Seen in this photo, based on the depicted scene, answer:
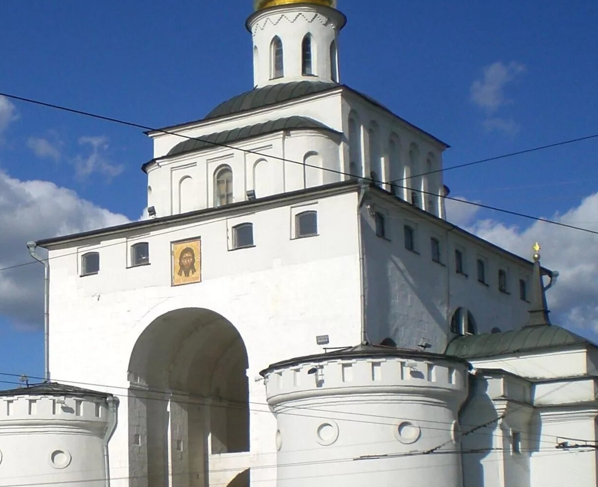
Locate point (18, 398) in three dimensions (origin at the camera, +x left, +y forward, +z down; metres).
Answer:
(7.56, 32.51, 4.18)

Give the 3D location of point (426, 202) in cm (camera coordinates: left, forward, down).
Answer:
(-409, 3960, -130)

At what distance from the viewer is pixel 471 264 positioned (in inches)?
1464

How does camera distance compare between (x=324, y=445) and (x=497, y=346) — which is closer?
(x=324, y=445)

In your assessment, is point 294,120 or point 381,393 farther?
point 294,120

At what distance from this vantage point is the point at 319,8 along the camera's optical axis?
39359 mm

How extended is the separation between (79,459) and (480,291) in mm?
13208

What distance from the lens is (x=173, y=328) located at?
1382 inches

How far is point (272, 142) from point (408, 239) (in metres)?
5.01

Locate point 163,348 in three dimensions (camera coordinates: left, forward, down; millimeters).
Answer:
(3953, 35460, 3063)

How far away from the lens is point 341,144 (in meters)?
35.9

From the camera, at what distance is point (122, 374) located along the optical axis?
1350 inches

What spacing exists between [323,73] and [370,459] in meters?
15.2

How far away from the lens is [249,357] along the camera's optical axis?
32.6 metres

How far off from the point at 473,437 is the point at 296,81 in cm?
1325

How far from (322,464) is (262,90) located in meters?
14.0

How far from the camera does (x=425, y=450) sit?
2888cm

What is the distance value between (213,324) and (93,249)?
13.9 feet

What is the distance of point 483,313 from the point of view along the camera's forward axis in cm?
3752

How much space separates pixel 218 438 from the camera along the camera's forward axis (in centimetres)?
3676

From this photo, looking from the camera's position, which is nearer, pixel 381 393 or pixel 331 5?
pixel 381 393
